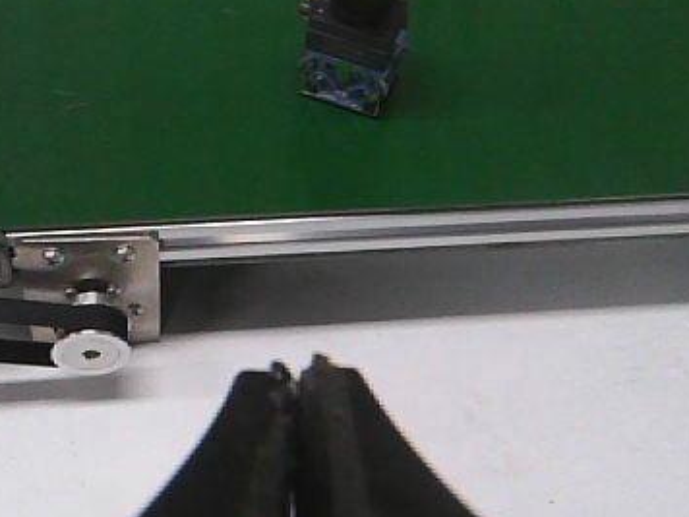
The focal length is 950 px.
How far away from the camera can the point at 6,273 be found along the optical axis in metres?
0.33

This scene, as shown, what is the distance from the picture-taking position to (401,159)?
360mm

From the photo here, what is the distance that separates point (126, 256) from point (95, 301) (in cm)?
2.0

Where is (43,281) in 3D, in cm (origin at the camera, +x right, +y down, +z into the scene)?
(-10.8, 0.8, 33.6)

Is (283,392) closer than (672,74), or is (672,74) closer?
(283,392)

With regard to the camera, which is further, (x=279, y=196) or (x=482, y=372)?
(x=482, y=372)

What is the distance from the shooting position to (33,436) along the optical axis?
351mm

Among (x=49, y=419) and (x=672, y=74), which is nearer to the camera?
(x=49, y=419)

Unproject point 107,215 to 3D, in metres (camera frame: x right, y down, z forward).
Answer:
(-0.083, -0.015, 0.329)

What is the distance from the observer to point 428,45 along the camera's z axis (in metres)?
0.40

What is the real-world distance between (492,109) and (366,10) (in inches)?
2.97

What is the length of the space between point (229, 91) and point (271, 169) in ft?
0.14

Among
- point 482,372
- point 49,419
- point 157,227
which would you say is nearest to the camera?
point 157,227

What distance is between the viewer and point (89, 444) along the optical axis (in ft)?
1.16

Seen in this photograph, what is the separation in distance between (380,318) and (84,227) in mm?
135

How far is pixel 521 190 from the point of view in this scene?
1.168 ft

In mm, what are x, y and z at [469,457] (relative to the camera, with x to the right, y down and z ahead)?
(47, 75, 367)

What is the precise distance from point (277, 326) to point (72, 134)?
11.4cm

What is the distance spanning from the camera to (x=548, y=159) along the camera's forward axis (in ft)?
1.20

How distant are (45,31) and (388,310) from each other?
0.603 ft

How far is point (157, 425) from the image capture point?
0.36 meters

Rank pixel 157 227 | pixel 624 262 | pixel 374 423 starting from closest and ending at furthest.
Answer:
pixel 374 423 < pixel 157 227 < pixel 624 262

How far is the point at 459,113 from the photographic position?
14.88 inches
